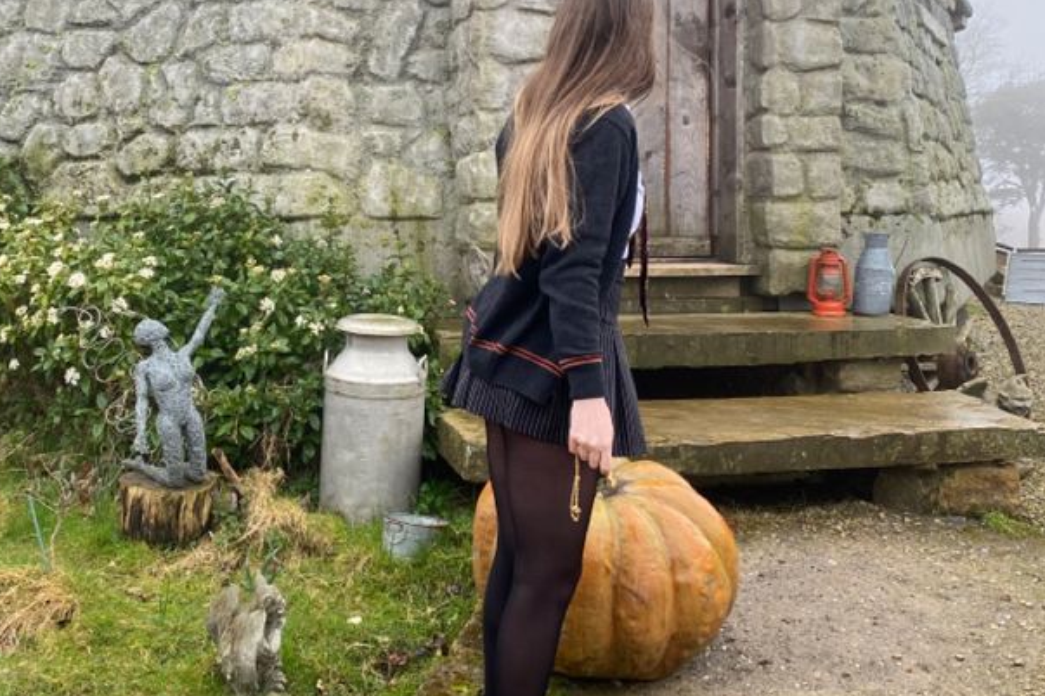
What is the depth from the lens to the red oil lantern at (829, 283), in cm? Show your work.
Edges: (829, 247), (829, 318)
Real size parallel to the image plane ≈ 35.5 cm
Apparent size = 318 - 247 = 71 px
Focal length ≈ 1210 px
Distance = focal length * real size / apparent size = 1210 * 35.5 / 71 = 605.0 cm
